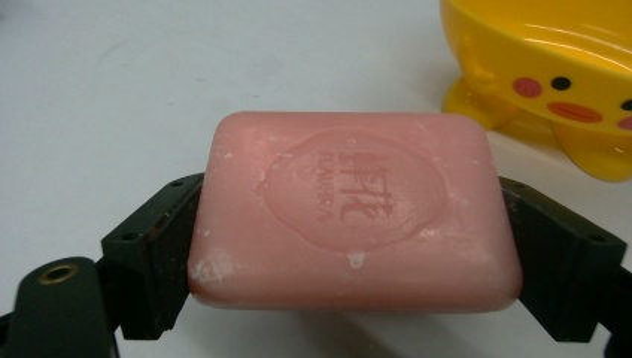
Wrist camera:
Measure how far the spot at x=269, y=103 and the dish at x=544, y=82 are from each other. 12.3 cm.
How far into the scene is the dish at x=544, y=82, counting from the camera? 11.0 cm.
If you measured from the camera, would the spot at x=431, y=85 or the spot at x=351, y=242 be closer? The spot at x=351, y=242.
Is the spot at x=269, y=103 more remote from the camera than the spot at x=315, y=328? Yes.
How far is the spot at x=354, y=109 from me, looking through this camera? 17.0 cm.
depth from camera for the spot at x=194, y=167 15.7 cm.
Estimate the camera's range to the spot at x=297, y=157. 8.0 cm.
